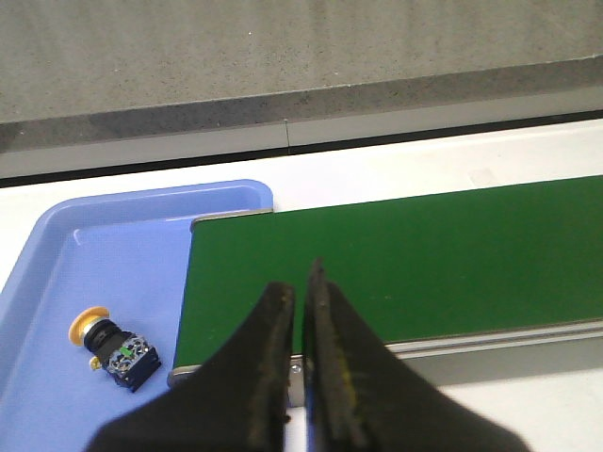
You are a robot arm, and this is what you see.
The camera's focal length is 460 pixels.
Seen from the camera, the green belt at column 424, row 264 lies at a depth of 15 in.
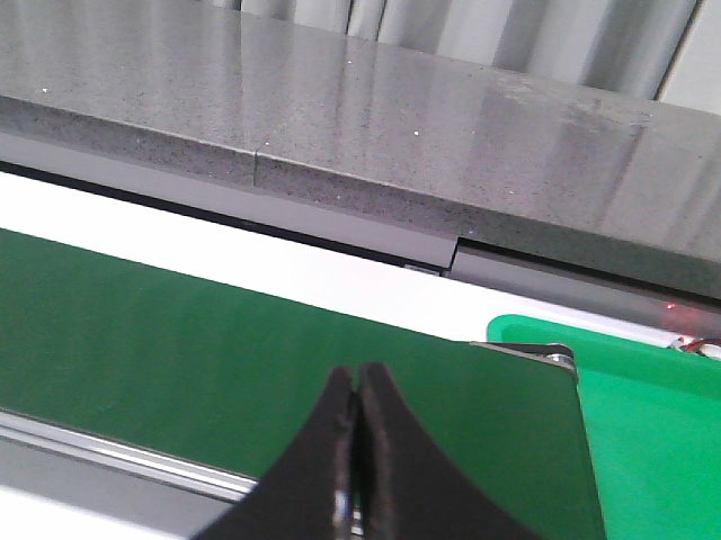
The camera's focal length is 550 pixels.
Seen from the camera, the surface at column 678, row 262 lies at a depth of 21 in.
